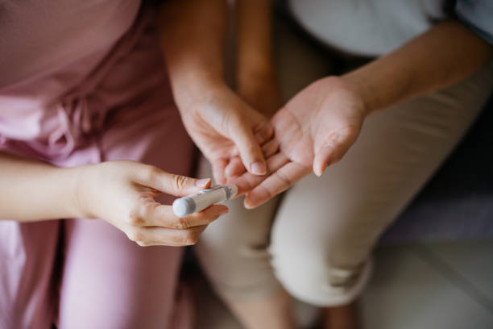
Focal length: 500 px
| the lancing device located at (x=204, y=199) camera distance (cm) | 66.5 |
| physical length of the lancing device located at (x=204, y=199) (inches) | 3.5 |
